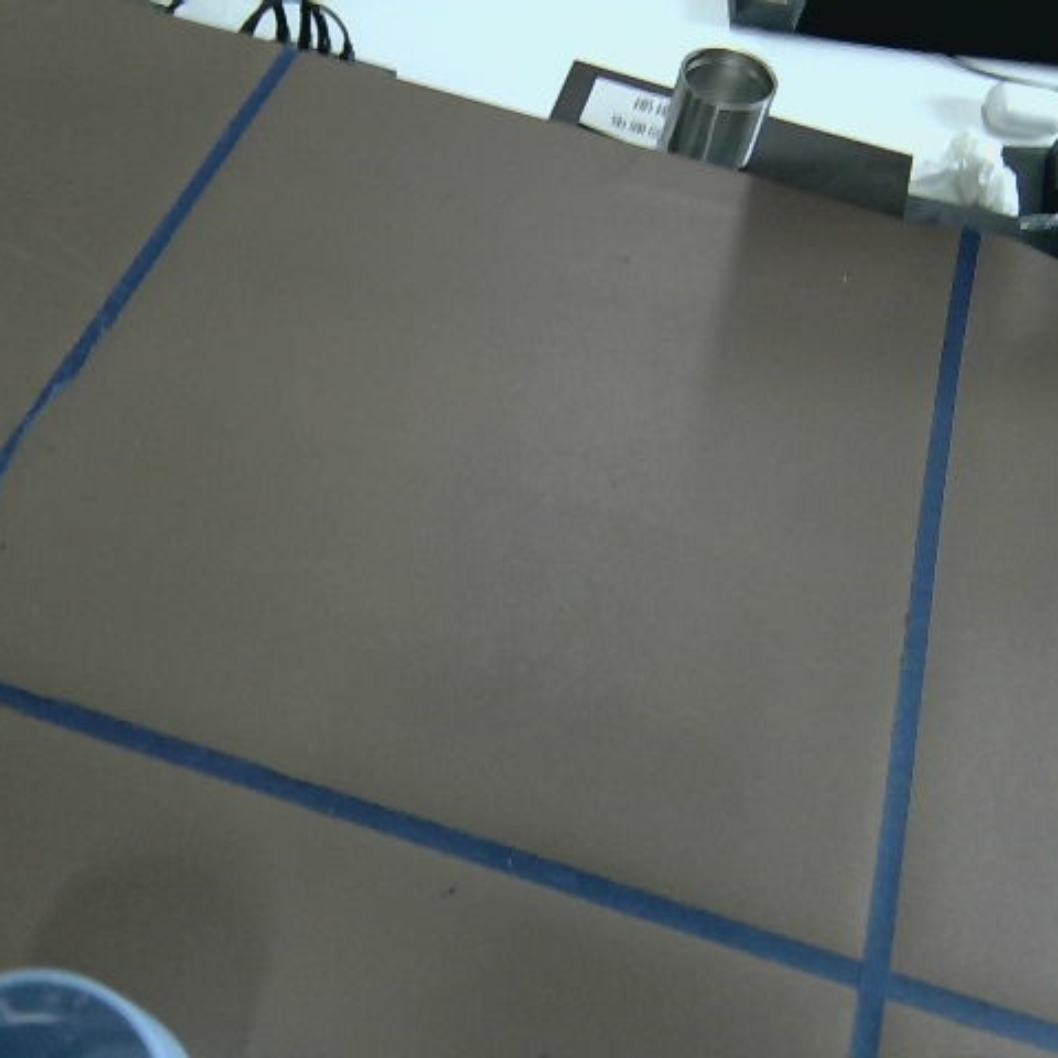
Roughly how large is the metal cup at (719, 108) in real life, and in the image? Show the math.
Actual size: about 6.3 cm
Edges: (705, 159), (735, 51)
Apparent size = sqrt((735 - 705)^2 + (159 - 51)^2) = 112 px
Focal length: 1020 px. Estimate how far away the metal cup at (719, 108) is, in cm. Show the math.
Distance from the camera = focal length * actual size / apparent size = 1020 * 6.3 / 112 = 57.4 cm
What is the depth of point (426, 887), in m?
0.372
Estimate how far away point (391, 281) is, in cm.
50.9
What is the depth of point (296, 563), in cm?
43.0
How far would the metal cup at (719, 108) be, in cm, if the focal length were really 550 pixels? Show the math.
Distance from the camera = focal length * actual size / apparent size = 550 * 6.3 / 112 = 30.9 cm
